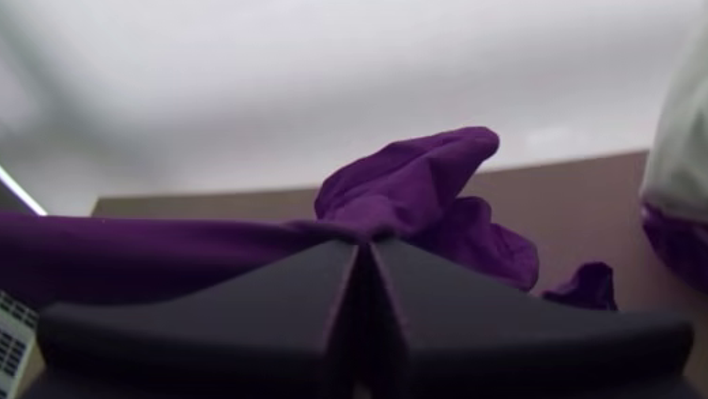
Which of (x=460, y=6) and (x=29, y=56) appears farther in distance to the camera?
(x=29, y=56)

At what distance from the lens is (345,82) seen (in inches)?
21.56

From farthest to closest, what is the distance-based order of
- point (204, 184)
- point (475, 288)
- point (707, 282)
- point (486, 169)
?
point (204, 184) → point (486, 169) → point (707, 282) → point (475, 288)

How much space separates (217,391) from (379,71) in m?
0.513

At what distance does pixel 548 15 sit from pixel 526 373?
18.79 inches

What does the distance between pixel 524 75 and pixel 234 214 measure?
1.382 ft

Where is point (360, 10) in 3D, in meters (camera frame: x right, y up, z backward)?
(0.006, 0.197, -0.462)

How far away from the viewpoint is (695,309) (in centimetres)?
33.5

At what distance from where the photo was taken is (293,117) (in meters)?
0.613

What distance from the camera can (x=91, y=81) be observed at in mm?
616

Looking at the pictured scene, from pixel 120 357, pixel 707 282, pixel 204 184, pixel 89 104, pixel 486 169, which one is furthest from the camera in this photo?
pixel 204 184

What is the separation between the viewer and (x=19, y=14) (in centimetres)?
51.8

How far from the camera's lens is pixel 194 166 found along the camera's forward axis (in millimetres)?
748

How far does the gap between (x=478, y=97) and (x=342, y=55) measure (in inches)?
6.61

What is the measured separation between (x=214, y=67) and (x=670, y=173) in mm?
514

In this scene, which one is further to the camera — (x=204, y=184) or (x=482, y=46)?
(x=204, y=184)

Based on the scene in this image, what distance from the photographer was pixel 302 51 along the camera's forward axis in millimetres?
518

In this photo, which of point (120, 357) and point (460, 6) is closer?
point (120, 357)

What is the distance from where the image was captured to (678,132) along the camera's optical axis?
9.75 inches

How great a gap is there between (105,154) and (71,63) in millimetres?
219

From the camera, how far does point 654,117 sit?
18.72 inches

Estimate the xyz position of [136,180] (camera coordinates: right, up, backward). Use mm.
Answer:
(-410, 24, -821)

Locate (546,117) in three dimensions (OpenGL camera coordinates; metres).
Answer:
(0.235, 0.094, -0.530)
